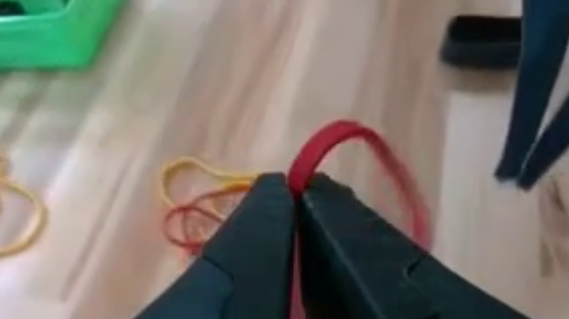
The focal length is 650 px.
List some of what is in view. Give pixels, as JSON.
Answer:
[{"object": "red rubber band", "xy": [360, 152]}]

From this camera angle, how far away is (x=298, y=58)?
407mm

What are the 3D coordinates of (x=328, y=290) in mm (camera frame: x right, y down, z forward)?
(5, 16, 81)

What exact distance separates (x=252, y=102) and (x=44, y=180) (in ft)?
0.44

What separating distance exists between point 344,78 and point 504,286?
0.502 feet

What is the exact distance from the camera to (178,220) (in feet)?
1.14

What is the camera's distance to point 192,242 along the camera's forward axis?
332 mm

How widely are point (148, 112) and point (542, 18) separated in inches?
10.51

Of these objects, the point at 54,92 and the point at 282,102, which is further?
the point at 54,92

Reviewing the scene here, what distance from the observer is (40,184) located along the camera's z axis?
1.260 feet

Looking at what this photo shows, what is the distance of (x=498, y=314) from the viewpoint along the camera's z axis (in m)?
0.07

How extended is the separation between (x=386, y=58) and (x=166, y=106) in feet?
0.46

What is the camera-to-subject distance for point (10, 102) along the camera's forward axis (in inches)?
17.26

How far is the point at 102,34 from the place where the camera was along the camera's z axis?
0.46 m

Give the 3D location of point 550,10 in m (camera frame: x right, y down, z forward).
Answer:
(0.077, -0.044, 0.191)

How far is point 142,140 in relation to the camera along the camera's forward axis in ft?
1.28

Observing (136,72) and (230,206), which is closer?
(230,206)

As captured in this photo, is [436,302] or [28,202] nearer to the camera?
[436,302]
